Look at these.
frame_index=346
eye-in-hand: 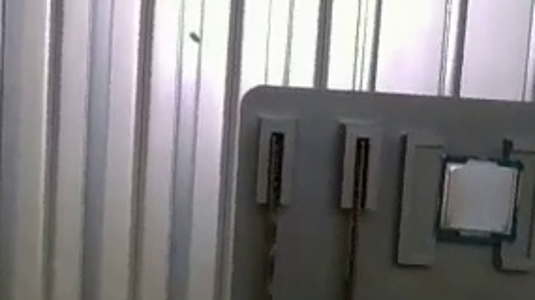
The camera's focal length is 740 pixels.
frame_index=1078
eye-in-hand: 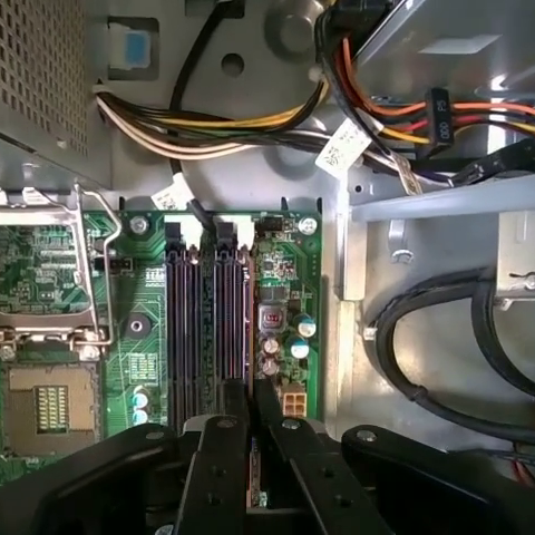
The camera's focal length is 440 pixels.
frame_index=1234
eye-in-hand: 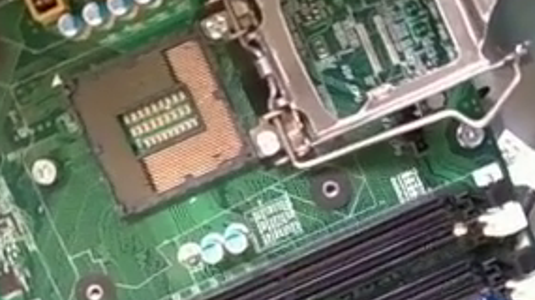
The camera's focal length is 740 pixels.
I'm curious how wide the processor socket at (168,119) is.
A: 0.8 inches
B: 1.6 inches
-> B
